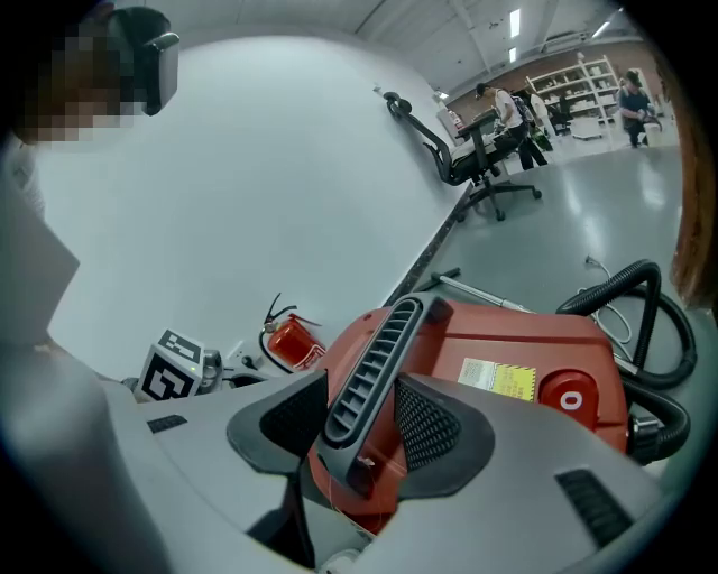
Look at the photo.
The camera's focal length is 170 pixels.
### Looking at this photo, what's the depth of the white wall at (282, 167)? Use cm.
Somewhere near 57.4 centimeters.

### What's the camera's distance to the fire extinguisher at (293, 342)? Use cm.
Roughly 48.2 centimeters from the viewpoint.

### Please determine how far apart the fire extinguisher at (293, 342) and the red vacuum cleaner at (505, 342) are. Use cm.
50.8 centimeters

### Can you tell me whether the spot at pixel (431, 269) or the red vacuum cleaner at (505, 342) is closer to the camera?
The red vacuum cleaner at (505, 342) is in front.

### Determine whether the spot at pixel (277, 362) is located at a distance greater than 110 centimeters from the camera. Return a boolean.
false

